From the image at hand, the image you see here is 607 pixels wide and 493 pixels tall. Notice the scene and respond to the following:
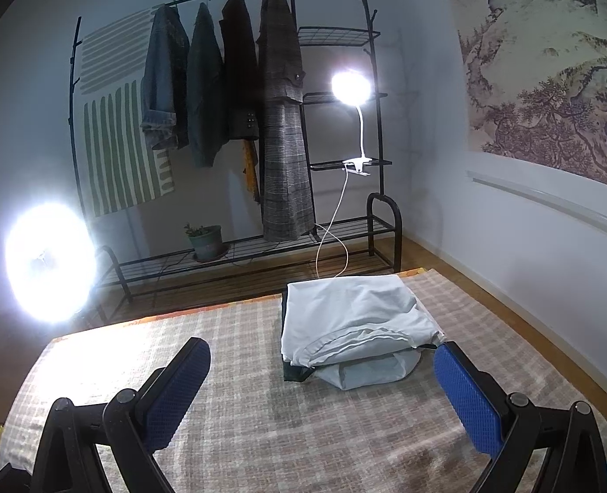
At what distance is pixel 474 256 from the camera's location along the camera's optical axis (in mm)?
1055

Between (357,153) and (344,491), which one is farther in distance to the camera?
(357,153)

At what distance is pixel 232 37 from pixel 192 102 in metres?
0.271

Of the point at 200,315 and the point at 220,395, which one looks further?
the point at 200,315

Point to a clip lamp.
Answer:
[351,86]

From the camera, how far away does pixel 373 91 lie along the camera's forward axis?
1029mm

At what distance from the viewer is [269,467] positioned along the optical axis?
0.238 meters

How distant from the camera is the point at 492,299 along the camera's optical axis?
3.089 feet

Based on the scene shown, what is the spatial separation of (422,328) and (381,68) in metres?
1.469

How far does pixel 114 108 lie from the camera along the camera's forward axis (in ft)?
2.603

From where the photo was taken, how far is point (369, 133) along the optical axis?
4.570 feet

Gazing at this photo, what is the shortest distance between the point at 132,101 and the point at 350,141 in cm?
111.4

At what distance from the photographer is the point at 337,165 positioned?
3.362 ft

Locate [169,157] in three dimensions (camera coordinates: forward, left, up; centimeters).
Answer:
(96.1, 54.2, 36.0)

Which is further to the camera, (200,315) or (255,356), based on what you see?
(200,315)

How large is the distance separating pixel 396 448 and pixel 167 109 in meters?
0.950

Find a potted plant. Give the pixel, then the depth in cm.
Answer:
[206, 242], 105.8 cm

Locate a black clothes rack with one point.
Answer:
(296,13)

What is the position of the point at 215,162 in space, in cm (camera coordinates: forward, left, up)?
(133.2, 46.7, 44.5)

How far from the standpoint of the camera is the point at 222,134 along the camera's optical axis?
2.583ft
